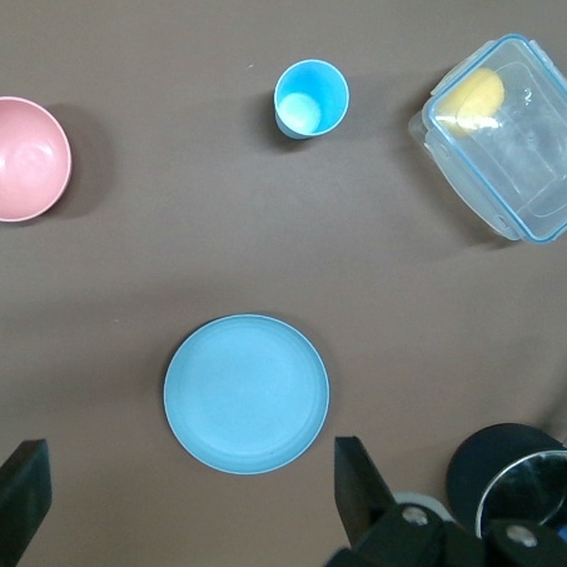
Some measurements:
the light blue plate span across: 8.0 inches.
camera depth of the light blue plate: 23.7 inches.
